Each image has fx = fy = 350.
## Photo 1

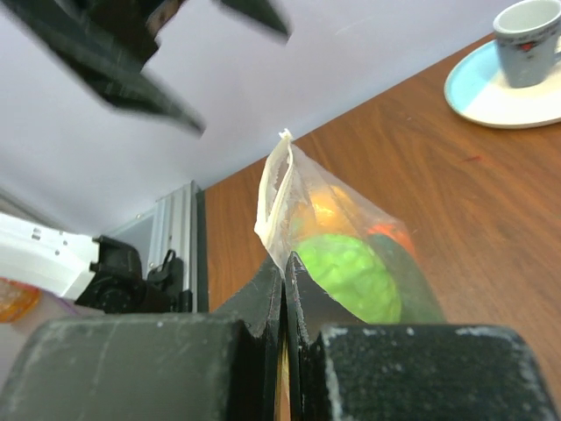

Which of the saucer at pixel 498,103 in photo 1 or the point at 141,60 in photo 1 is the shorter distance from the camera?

The point at 141,60 in photo 1.

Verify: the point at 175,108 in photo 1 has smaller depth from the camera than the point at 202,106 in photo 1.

Yes.

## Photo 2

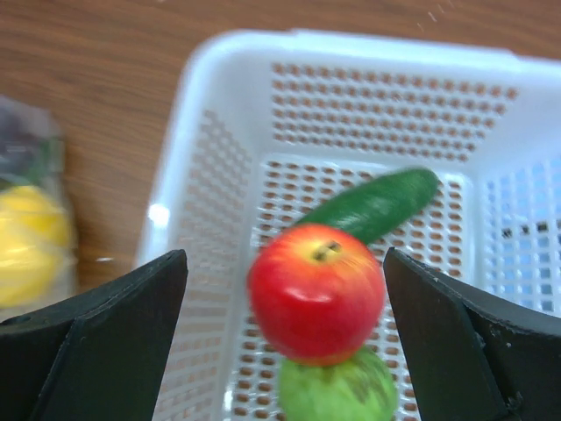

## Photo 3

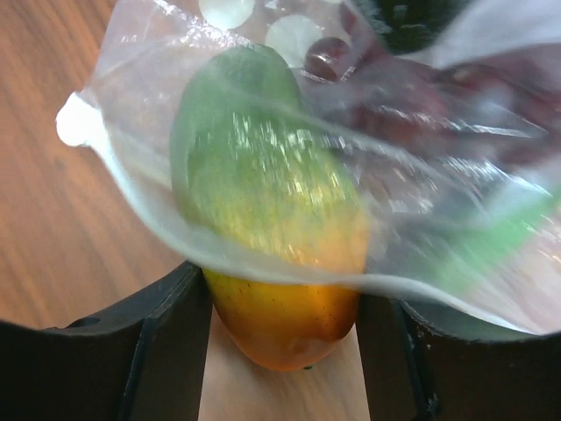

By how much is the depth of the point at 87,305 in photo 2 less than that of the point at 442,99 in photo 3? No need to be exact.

0.08 meters.

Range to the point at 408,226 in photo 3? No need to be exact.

About 0.16 meters.

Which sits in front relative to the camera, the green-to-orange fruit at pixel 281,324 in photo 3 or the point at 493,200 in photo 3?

The green-to-orange fruit at pixel 281,324 in photo 3.

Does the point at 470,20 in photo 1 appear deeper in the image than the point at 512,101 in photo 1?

Yes.

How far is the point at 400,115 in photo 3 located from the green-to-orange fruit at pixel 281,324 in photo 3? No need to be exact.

About 0.11 meters.

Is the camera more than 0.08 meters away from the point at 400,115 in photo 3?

Yes.

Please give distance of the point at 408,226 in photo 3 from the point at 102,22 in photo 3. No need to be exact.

About 0.18 meters.

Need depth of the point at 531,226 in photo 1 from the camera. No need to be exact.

About 0.35 meters.

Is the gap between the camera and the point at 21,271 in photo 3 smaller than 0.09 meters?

No.

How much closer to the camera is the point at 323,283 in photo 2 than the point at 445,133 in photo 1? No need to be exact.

0.29 meters.

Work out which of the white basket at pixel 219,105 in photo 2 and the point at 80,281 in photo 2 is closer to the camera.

The white basket at pixel 219,105 in photo 2.

